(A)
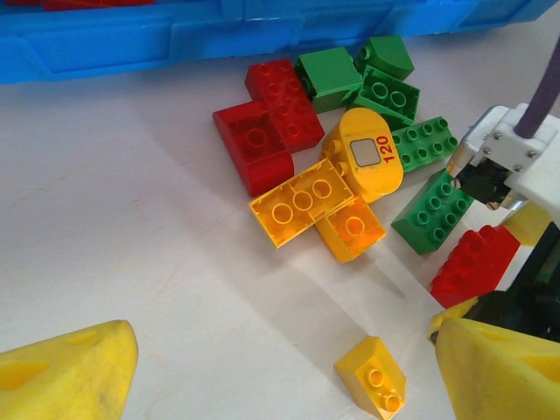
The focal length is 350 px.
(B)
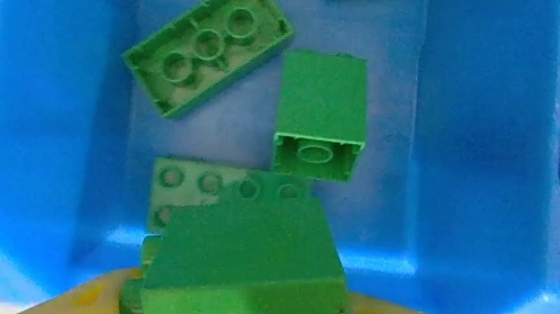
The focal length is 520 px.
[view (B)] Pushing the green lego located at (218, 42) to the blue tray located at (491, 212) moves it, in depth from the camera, closer
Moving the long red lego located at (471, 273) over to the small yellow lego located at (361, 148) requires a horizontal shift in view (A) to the left.
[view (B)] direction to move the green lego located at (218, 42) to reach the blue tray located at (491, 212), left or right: right
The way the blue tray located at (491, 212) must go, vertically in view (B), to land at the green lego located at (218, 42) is up.
